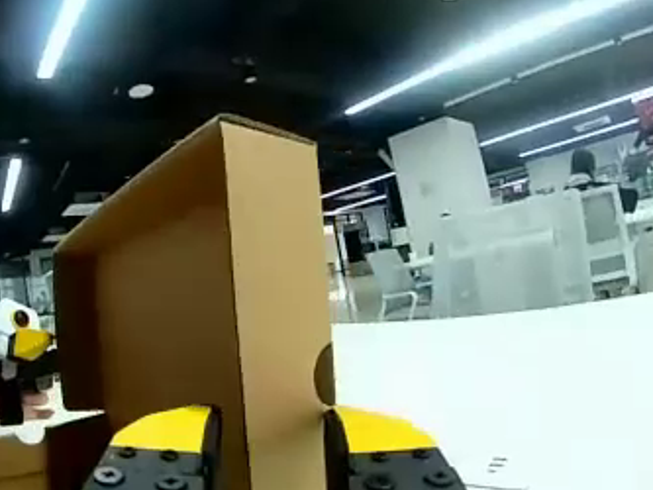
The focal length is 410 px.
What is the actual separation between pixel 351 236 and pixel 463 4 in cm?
327.8

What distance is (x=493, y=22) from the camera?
2.917 metres

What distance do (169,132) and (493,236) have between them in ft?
12.056

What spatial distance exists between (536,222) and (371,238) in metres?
4.363

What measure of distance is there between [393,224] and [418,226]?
1.143ft

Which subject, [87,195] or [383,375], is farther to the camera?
[87,195]

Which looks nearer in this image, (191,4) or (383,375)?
(383,375)

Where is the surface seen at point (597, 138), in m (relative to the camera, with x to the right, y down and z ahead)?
(3.619, -1.303, 4.450)

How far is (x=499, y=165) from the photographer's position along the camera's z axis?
5353 mm

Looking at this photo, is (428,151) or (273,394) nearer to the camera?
(273,394)

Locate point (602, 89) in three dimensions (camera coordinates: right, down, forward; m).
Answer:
(3.659, -1.882, 4.169)

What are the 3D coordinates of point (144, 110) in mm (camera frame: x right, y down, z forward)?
(-1648, -1239, 3382)

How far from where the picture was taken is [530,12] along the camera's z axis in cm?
276.5

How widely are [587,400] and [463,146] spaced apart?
521.2cm

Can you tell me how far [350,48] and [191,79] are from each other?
53.08 inches

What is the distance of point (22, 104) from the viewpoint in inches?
102.39

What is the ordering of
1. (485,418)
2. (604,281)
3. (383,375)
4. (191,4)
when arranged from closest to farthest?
(485,418) < (383,375) < (604,281) < (191,4)

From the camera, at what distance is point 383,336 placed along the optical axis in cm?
93.5

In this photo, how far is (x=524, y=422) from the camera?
0.359 m

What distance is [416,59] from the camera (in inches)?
135.65

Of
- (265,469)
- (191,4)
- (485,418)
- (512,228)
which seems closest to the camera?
(265,469)

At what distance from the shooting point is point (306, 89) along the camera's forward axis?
370.8 centimetres

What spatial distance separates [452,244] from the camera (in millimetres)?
1161
